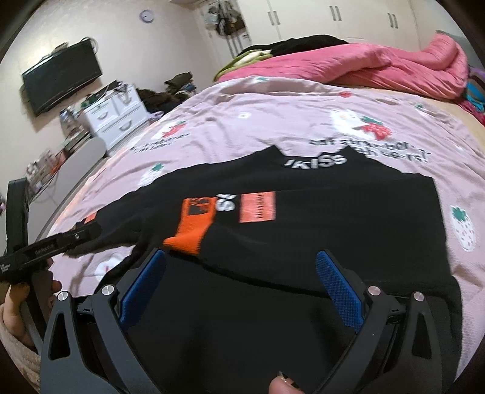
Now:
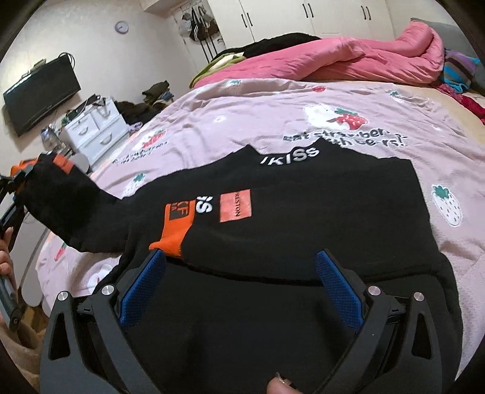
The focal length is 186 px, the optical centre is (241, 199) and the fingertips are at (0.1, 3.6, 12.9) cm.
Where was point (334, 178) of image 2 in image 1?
[359, 189]
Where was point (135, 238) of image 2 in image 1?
[150, 230]
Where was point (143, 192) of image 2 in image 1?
[161, 183]
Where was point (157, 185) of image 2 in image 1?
[176, 177]
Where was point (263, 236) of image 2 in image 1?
[284, 241]
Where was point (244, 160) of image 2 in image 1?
[268, 160]
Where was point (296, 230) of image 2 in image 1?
[317, 239]
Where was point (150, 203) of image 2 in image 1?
[167, 196]
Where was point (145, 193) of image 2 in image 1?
[163, 184]
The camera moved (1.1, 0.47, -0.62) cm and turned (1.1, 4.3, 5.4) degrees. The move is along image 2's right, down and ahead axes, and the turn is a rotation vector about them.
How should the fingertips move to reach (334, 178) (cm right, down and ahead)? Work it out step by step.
Same point in image 1: (359, 189)
Lens distortion: too large to triangulate
Estimated depth ~ 21.5 cm
Right of the camera ~ 11.9 cm
Down from the camera ~ -2.6 cm
Offset = (right, down, depth) - fingertips = (11.9, -2.6, 21.5) - (0.1, 3.6, 12.9) = (11.8, -6.2, 8.6) cm
Between the fingers? no
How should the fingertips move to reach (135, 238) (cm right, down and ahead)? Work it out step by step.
Same point in image 1: (150, 230)
Lens distortion: too large to triangulate
Estimated depth ~ 22.5 cm
Right of the camera ~ -14.6 cm
Down from the camera ~ 5.4 cm
Offset = (right, down, depth) - fingertips = (-14.6, 5.4, 22.5) - (0.1, 3.6, 12.9) = (-14.7, 1.8, 9.6) cm
Between the fingers? no
